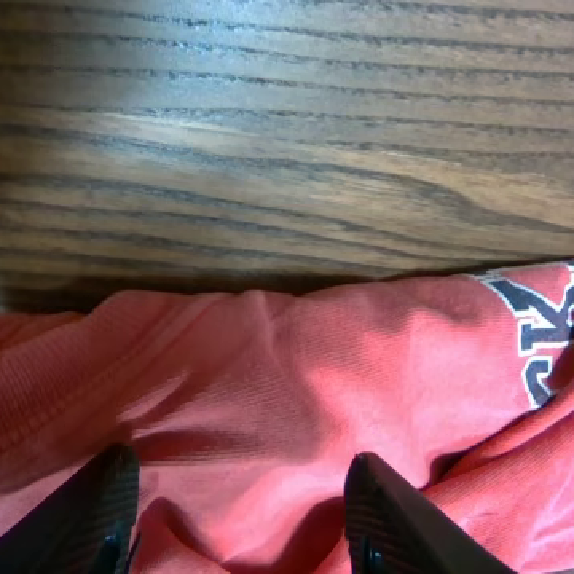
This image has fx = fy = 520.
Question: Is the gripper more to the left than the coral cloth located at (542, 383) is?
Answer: yep

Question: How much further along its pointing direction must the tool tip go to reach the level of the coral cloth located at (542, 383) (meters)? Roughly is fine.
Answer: 0.05 m

